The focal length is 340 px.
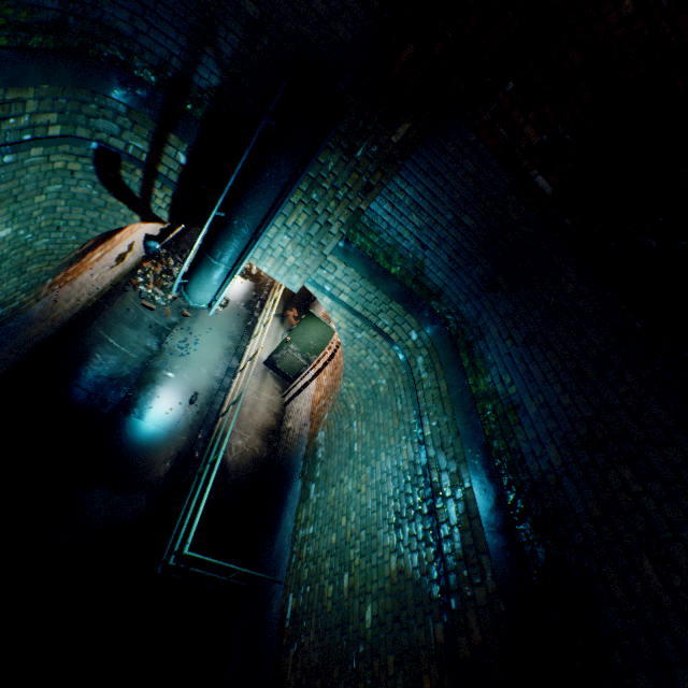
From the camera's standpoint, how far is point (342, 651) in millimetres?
3326

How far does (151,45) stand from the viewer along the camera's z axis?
3.03 metres

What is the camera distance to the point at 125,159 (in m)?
3.65

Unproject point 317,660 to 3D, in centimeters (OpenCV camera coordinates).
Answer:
(-27, 323, 351)

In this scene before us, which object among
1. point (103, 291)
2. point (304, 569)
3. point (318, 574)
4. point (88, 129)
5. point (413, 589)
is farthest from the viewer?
point (103, 291)

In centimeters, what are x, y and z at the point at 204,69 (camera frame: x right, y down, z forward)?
(-130, -256, 321)

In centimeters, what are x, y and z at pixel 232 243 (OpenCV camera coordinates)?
(-117, -106, 363)

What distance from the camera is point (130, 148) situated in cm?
360

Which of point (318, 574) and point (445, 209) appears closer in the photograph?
point (445, 209)

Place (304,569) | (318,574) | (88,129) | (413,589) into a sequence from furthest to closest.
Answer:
1. (304,569)
2. (318,574)
3. (88,129)
4. (413,589)

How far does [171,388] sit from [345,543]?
18.4 ft

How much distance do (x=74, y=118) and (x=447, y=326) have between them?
4.45 meters

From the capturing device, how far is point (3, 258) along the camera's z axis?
350 cm

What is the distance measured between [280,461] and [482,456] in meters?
4.72

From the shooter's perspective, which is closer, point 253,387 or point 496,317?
point 496,317

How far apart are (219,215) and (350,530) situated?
3.88 meters

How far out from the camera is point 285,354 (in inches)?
331

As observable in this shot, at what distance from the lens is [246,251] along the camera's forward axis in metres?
3.82

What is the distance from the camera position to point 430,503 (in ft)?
11.1

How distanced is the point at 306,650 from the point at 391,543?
1544 mm

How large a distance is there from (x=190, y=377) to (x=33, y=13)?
6965 mm

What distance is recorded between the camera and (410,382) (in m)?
4.70

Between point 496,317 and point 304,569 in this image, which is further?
point 304,569
